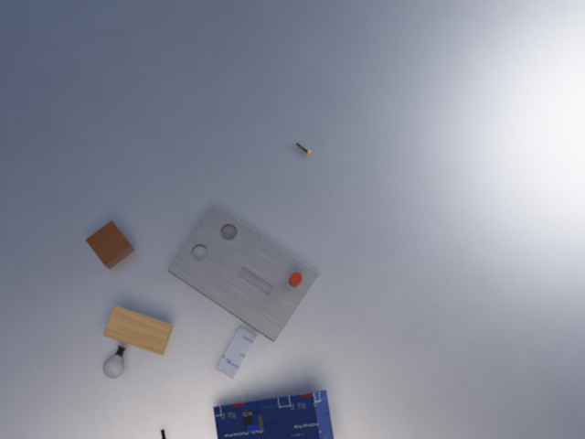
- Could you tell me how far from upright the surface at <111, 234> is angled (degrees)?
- ~90°
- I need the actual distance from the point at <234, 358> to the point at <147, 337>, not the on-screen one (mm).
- ~113 millimeters
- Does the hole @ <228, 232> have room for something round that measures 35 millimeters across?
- nope
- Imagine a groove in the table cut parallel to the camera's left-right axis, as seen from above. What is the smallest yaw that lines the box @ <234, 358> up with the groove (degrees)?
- ~61°
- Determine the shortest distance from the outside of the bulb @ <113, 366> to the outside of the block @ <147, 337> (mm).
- ~5 millimeters
